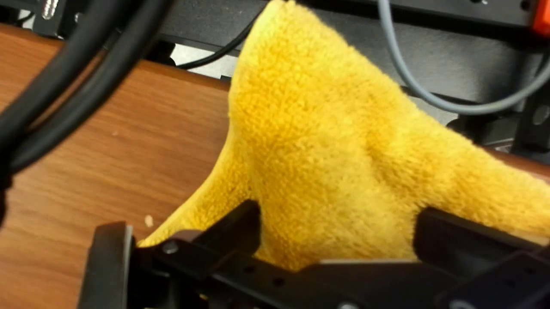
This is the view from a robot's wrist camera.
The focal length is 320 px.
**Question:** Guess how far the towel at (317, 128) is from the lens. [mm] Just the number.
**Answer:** 129

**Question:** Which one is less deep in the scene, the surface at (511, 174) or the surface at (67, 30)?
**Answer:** surface at (511, 174)

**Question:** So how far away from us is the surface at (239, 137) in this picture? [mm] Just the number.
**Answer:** 135

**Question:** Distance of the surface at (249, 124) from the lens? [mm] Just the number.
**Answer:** 131

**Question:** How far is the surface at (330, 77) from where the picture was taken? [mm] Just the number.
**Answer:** 130

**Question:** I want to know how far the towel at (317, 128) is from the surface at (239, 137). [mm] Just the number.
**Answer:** 34

